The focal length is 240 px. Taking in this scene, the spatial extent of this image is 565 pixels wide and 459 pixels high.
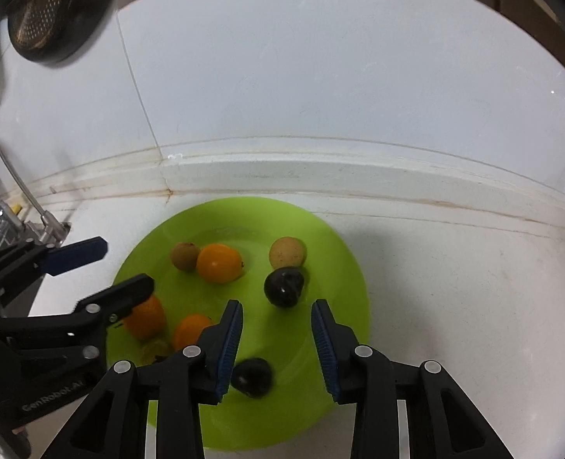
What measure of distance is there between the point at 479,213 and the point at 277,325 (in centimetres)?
28.3

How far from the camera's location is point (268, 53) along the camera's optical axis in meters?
0.17

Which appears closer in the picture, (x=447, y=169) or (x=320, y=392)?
(x=320, y=392)

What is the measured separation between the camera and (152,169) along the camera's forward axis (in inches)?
10.29

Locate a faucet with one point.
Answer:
[16,176]

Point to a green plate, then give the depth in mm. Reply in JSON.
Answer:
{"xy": [351, 270], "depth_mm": 175}

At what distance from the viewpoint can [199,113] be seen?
8.53 inches

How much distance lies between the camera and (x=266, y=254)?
207 millimetres

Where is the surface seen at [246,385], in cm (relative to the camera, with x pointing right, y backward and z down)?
(-2.1, -11.8, 9.1)

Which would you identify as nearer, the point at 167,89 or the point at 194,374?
the point at 194,374

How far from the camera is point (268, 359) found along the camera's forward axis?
5.86 inches

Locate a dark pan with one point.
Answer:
[48,18]

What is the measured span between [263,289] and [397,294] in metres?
0.11

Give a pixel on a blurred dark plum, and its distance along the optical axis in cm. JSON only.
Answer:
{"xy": [252, 377], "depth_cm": 12.1}

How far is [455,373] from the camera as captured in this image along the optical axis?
126 mm

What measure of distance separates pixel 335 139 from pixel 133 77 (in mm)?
225

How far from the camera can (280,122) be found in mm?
220

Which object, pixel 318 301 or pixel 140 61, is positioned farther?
pixel 140 61

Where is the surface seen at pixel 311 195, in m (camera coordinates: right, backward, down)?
(0.032, -0.261, -0.038)

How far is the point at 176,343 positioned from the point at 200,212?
0.13 metres

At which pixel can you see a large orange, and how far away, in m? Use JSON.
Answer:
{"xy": [145, 317], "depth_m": 0.141}

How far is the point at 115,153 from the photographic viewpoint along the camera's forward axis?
0.853 ft
